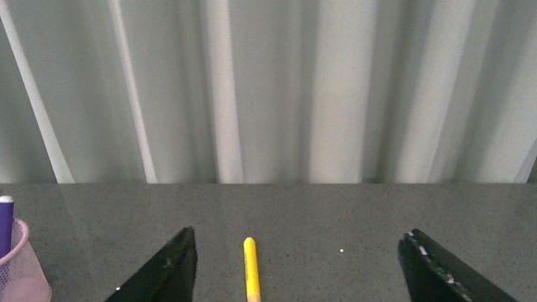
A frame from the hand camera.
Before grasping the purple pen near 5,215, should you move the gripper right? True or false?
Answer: False.
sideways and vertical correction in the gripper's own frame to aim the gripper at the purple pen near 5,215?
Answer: 28.8 centimetres to the left, 18.2 centimetres down.
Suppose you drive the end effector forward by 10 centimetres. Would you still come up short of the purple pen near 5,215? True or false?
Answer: True.
